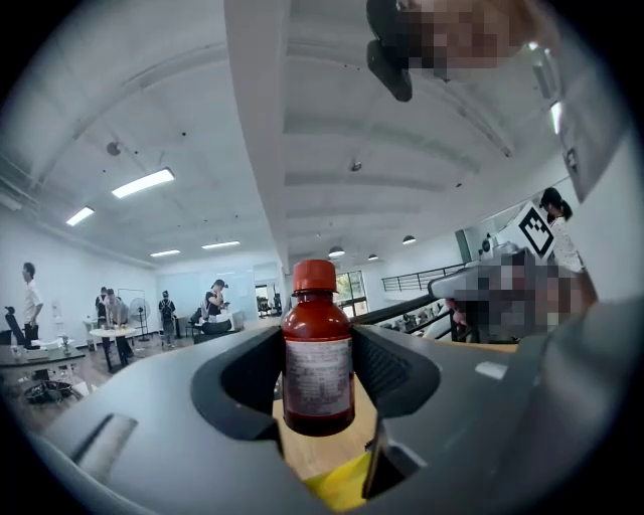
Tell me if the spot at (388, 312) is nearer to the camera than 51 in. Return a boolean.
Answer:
True
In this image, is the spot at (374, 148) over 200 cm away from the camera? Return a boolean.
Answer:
True
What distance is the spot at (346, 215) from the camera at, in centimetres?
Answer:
About 559.3 cm
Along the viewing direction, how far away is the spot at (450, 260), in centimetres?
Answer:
About 519.6 cm
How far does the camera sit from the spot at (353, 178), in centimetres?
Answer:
About 371.2 cm
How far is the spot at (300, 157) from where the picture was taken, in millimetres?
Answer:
About 2787 mm
